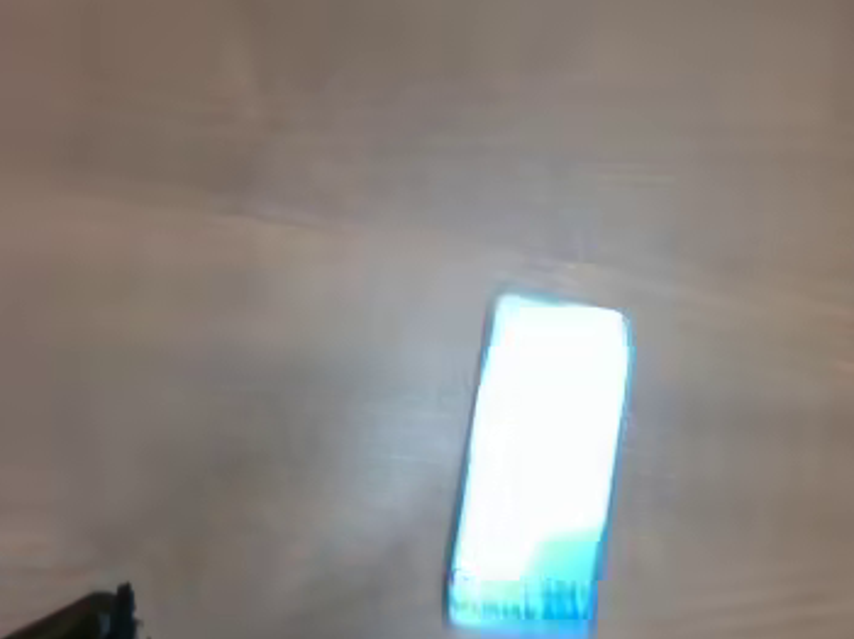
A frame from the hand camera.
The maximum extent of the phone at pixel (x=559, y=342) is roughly 17.2 centimetres.
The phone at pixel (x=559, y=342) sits 41.2 centimetres from the camera.
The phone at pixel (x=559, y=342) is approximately 7.6 centimetres in width.
